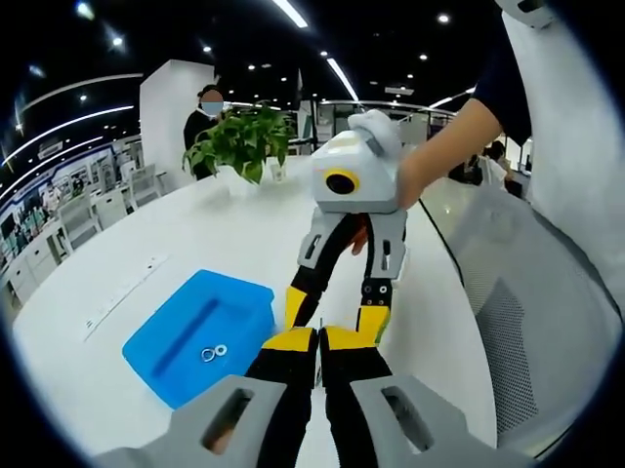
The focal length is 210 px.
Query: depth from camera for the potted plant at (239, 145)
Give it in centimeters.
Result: It's about 56.6 cm away.
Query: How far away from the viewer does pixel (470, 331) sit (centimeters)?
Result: Somewhere near 19.1 cm.
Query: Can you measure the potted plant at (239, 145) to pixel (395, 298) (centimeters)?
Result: Close to 58.7 cm.
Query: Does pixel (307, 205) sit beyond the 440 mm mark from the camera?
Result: yep
